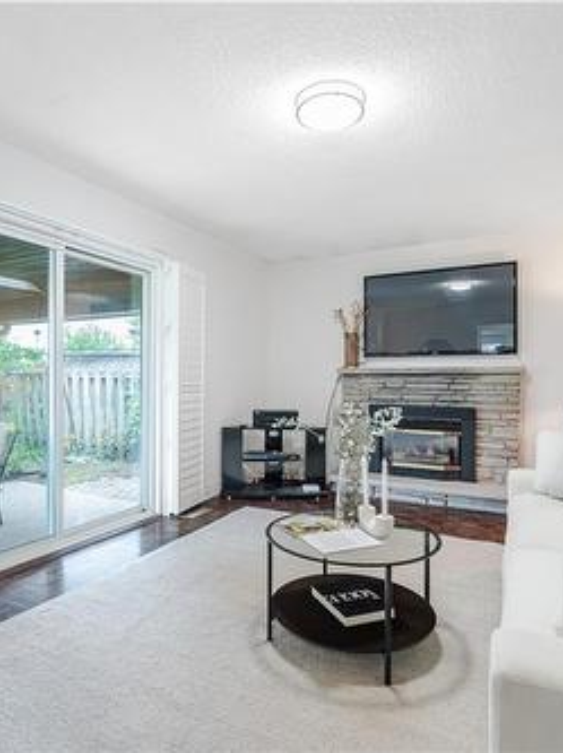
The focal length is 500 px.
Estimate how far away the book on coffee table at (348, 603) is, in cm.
209.2
